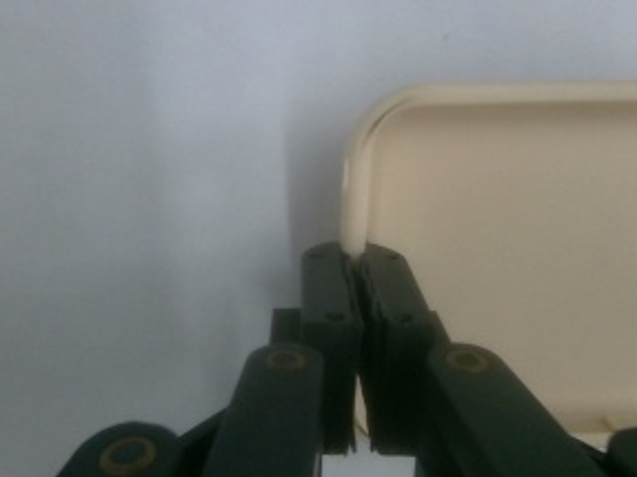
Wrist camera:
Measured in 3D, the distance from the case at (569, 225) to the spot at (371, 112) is 2.6 inches.
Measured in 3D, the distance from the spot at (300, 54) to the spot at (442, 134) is 1.5 inches.
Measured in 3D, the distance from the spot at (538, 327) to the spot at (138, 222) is 4.3 inches.
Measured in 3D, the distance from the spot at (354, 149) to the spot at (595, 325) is 3.6 inches.
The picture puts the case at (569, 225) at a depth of 5.4 inches.
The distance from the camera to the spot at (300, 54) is 4.6 inches.
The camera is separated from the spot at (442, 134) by 4.4 inches.
